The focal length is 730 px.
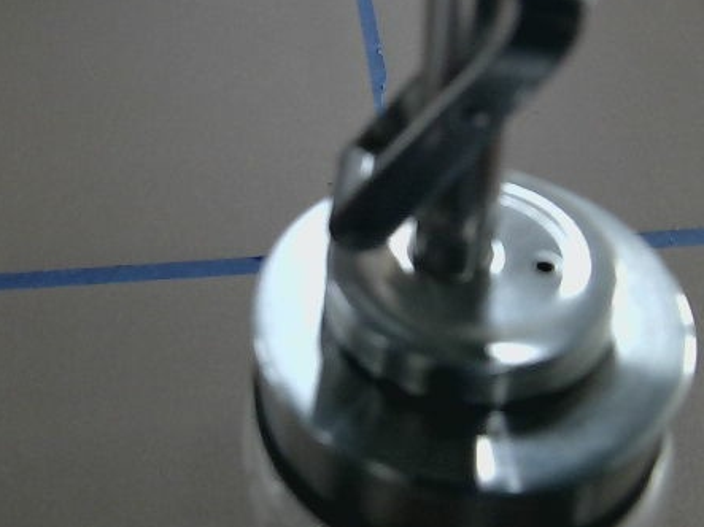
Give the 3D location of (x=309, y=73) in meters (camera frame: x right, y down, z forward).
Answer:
(-0.025, -0.110, 0.424)

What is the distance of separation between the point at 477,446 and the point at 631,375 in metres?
0.029

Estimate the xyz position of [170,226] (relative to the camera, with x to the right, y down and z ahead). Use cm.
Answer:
(-8.3, -1.7, 33.6)

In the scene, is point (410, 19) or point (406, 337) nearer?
point (406, 337)

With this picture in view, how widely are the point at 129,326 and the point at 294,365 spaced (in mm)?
191

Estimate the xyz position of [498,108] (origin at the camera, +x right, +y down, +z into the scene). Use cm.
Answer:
(2.0, -2.2, 10.4)

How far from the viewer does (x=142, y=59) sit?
1.430 feet

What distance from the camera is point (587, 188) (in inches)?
13.93

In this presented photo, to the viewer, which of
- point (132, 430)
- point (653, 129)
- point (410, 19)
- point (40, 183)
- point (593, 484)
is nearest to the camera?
point (593, 484)

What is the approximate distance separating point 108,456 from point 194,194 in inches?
5.52

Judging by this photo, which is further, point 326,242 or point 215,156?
point 215,156

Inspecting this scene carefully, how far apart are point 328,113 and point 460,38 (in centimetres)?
30.0

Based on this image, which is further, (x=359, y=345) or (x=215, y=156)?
(x=215, y=156)

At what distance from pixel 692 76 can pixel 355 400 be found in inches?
14.93

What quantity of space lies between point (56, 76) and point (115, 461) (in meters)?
0.263

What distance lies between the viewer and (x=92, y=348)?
0.287 metres

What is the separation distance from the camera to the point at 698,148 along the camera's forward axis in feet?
1.233

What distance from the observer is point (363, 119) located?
39.3 centimetres

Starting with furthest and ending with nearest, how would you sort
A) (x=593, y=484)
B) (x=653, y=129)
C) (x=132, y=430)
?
(x=653, y=129) > (x=132, y=430) > (x=593, y=484)

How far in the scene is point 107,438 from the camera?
25.8 cm

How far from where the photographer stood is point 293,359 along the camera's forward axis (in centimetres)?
12.2

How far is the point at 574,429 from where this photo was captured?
11.7 cm

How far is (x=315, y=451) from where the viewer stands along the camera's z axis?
4.60 inches
